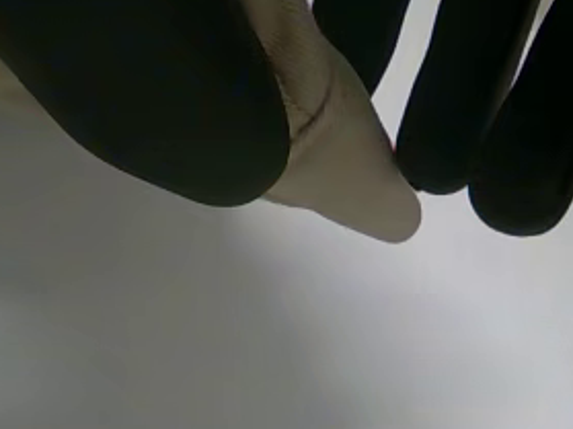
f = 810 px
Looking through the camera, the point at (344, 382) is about 20.9cm away.
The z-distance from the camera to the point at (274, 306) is 20.7cm.
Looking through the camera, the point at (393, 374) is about 22.4cm away.
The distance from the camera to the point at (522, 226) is 12.5cm.
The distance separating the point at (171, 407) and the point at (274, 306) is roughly 4.5cm.
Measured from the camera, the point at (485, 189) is 12.6cm away.
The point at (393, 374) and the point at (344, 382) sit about 2.1cm from each other.
